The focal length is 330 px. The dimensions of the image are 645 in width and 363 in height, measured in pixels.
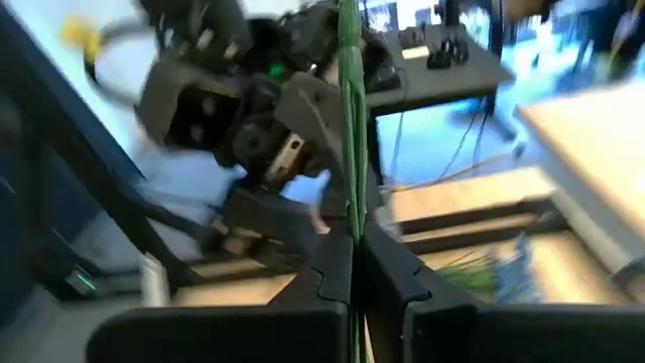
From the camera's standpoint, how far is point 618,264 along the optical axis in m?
0.49

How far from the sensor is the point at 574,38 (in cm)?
275.6

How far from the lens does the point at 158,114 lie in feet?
0.60

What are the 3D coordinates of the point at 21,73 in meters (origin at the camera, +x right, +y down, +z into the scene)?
(-0.376, -0.133, 0.397)

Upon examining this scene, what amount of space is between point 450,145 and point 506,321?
247.9cm

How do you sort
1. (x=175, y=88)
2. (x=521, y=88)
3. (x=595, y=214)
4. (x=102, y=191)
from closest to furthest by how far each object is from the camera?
1. (x=175, y=88)
2. (x=102, y=191)
3. (x=595, y=214)
4. (x=521, y=88)

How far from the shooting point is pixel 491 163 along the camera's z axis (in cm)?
208.4

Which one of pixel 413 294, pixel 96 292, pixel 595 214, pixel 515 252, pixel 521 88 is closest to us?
pixel 413 294

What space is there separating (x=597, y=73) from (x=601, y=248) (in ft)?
9.22

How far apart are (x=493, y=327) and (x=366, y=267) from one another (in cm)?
5.2

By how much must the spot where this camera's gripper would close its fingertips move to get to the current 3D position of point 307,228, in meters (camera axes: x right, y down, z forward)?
(-0.023, 0.008, 0.079)

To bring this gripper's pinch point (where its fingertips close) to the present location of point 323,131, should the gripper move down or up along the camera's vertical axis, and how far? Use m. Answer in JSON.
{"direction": "up", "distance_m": 0.045}

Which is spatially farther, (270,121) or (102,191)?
(102,191)

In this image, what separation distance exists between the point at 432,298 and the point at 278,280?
610mm

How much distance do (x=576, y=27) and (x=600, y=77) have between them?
1.533ft

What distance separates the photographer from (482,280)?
520 millimetres

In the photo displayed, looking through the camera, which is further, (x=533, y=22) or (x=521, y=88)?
(x=521, y=88)

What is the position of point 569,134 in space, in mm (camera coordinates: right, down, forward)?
(590, -117, 797)

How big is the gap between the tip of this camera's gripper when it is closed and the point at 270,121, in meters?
0.12

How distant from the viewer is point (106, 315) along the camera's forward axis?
0.66 metres

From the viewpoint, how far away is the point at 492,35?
88.53 inches

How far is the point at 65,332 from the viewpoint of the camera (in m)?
0.65

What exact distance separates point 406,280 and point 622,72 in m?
3.36

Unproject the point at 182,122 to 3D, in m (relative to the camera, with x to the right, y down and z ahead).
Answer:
(-0.084, -0.034, 0.187)

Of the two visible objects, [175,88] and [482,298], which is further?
[482,298]

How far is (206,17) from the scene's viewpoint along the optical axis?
220 millimetres

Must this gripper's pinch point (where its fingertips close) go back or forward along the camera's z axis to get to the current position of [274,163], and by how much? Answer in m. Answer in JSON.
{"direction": "forward", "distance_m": 0.106}
